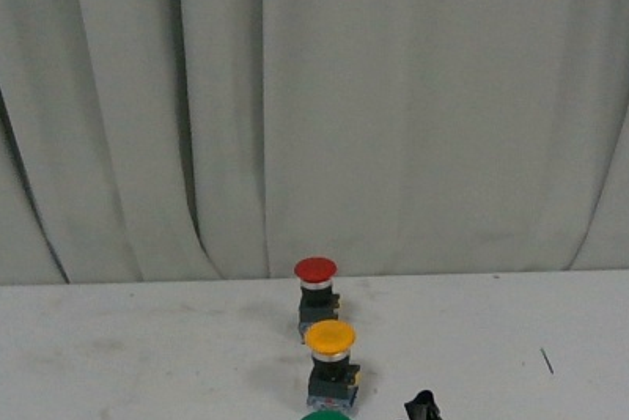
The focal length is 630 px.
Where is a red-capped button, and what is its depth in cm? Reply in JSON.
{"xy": [315, 269], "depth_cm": 56.6}
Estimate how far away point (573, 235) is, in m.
0.667
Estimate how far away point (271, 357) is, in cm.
57.8
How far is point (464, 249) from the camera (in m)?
0.680
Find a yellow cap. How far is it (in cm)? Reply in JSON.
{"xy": [329, 338], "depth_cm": 47.1}
